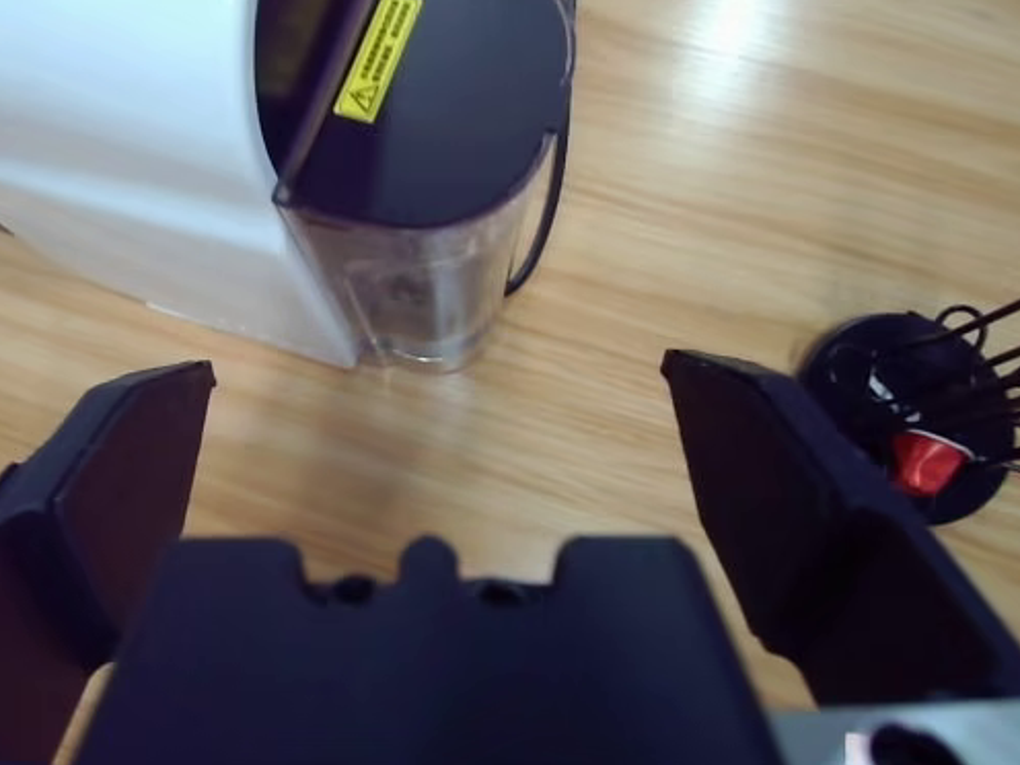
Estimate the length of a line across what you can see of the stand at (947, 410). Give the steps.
Real span ≈ 10.4 cm
Edges: (930, 316), (967, 514)
Span in pixels = √((967 − 930)² + (514 − 316)²) = 201 px
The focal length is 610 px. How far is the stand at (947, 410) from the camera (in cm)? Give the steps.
Distance from the camera = focal length × real span / span in pixels = 610 × 10.4 / 201 = 31.6 cm
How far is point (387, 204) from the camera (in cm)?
17.1
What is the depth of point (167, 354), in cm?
34.3
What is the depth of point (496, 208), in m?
0.171
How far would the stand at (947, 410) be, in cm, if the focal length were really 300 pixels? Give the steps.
Distance from the camera = focal length × real span / span in pixels = 300 × 10.4 / 201 = 15.5 cm
